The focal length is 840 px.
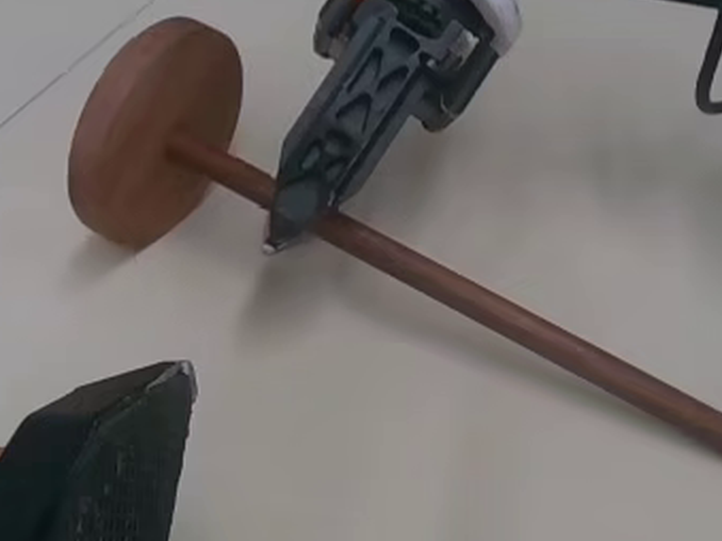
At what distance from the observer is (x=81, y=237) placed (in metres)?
0.340

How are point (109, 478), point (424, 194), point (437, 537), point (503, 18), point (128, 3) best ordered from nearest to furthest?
point (109, 478) < point (437, 537) < point (503, 18) < point (424, 194) < point (128, 3)

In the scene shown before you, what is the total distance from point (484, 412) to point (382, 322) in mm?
53

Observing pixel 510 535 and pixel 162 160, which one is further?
pixel 162 160

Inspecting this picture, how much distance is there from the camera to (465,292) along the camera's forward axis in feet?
0.927

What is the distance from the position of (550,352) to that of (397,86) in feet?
0.327

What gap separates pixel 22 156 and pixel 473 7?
21.3cm

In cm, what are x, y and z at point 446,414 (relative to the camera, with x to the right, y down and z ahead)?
(2.8, 4.7, 27.5)

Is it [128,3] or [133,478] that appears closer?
[133,478]

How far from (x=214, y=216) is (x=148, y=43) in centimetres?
8.4

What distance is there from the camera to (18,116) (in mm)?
414

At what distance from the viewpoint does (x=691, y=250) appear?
1.163 ft

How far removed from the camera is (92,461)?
0.239 feet

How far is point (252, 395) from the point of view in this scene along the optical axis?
0.910ft

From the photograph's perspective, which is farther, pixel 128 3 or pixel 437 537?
pixel 128 3

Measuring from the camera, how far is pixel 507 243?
34.9cm

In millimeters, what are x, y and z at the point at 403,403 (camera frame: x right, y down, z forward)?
(14, 44, 277)

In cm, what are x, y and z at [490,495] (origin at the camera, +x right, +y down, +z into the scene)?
(3.9, 6.7, 25.1)

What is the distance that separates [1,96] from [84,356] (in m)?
0.199

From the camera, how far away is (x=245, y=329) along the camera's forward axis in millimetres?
302

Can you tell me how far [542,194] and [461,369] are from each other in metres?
0.123

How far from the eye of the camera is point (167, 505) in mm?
93

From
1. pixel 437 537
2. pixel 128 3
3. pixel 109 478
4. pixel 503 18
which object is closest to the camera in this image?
pixel 109 478
